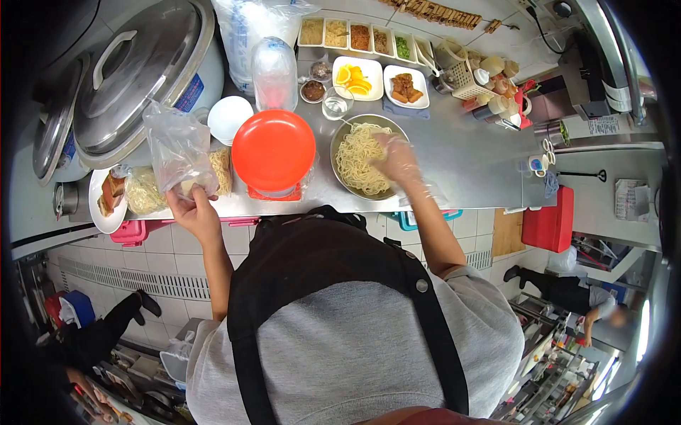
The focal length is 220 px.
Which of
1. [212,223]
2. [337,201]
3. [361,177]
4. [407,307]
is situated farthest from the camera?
[337,201]

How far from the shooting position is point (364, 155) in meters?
0.522

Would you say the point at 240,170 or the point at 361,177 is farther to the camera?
the point at 361,177

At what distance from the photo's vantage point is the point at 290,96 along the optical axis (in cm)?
38.2

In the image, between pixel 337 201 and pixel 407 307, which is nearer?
pixel 407 307

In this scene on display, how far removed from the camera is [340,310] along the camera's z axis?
0.668ft

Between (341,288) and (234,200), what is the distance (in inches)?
17.92

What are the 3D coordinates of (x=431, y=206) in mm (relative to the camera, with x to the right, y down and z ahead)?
(164, -13, 391)

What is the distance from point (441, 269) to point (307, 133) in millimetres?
383

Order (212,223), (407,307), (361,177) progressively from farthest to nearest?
(361,177) → (212,223) → (407,307)

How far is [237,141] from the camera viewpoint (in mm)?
372

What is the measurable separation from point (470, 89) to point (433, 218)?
538mm

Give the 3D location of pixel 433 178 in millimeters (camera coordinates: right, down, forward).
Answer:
(292, -113, 673)

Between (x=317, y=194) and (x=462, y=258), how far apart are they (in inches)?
15.42

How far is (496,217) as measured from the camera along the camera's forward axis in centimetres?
172.6

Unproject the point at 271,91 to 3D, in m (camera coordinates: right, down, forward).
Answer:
(-0.127, -0.211, 0.322)

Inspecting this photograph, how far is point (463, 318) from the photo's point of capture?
0.599 feet

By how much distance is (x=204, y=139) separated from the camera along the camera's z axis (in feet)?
0.755

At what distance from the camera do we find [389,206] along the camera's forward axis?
72.2 cm

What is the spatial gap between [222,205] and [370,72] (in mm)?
579

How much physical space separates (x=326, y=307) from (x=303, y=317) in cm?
2.6

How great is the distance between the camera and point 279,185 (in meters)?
0.407
